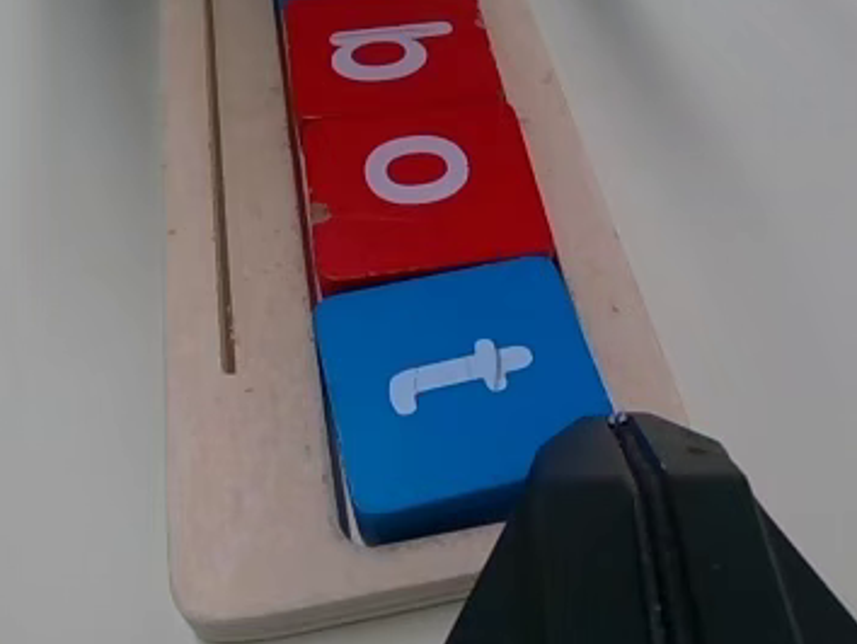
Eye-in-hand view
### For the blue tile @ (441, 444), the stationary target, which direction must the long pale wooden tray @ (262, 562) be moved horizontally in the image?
Right

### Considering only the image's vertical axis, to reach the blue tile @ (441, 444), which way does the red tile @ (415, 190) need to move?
Down

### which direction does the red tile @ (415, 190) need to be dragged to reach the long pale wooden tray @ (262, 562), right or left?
Left

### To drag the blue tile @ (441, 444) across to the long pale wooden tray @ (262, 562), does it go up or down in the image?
Down

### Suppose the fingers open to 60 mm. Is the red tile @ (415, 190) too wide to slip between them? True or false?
False

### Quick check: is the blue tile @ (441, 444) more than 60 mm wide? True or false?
False

